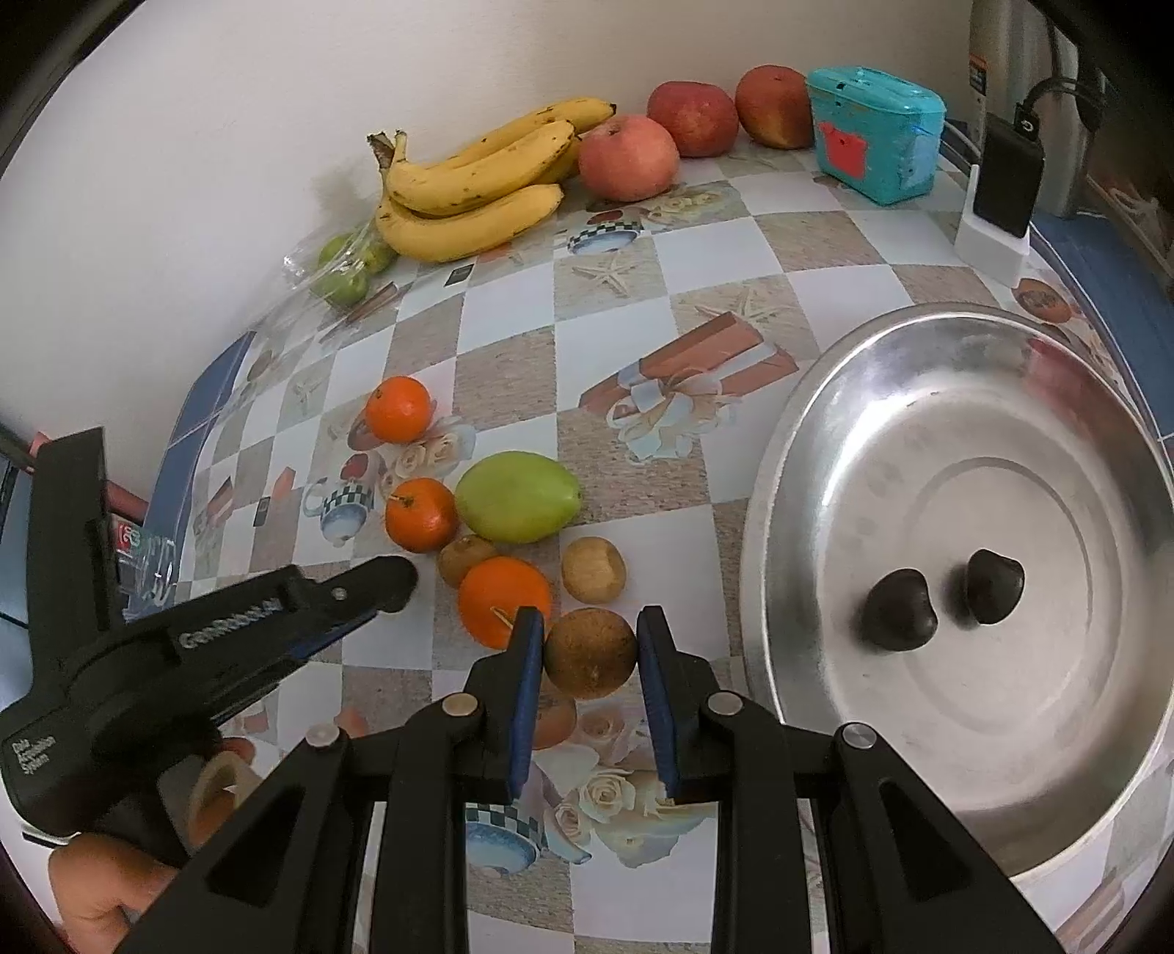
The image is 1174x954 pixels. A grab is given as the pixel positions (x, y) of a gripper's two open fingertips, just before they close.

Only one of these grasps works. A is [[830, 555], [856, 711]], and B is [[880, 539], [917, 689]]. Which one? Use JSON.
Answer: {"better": "B", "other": "slips"}

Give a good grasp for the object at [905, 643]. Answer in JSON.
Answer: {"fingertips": [[869, 553], [909, 682]]}

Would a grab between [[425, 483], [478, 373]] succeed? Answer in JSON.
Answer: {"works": false, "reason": "misses"}

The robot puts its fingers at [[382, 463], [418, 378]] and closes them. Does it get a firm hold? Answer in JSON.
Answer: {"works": true}

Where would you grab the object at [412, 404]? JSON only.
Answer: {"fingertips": [[384, 467], [441, 372]]}

